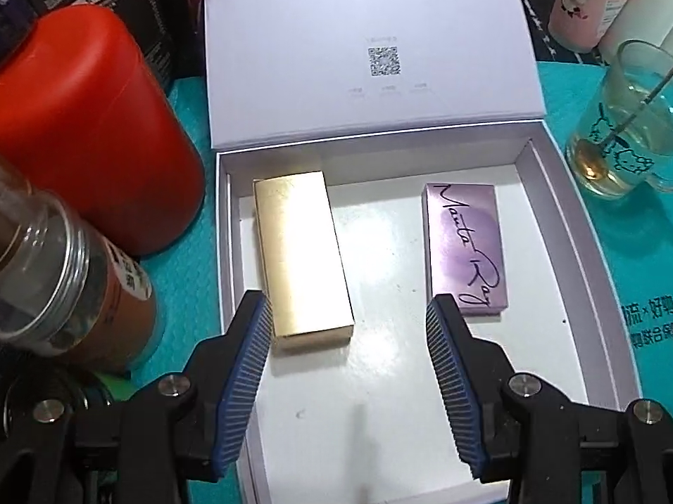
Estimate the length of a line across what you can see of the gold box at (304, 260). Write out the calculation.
Physical size ≈ 4.4 cm
Opposite edges: (262, 268), (341, 255)
Apparent size = sqrt((341 - 262)^2 + (268 - 255)^2) = 80 px
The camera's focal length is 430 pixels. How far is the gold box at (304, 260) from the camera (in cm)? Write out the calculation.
Distance = focal length * physical size / apparent size = 430 * 4.4 / 80 = 23.7 cm
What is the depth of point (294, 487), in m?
0.206
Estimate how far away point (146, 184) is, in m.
0.231
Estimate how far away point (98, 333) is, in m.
0.189
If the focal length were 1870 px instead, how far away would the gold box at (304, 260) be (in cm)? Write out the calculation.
Distance = focal length * physical size / apparent size = 1870 * 4.4 / 80 = 102.8 cm
